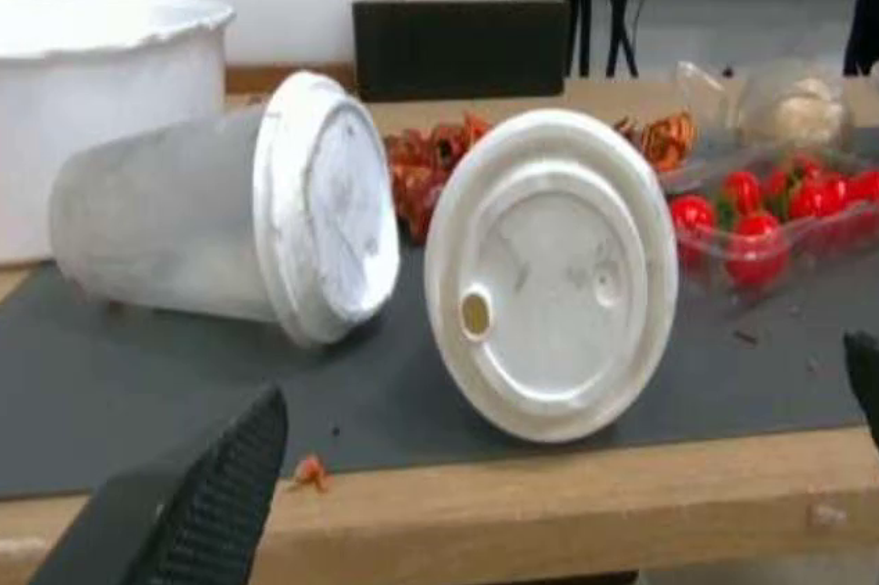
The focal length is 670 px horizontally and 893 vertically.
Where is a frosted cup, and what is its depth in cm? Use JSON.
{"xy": [254, 214], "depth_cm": 25.7}
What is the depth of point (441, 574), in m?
0.236
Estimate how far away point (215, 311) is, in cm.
30.5
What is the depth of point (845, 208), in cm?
36.5
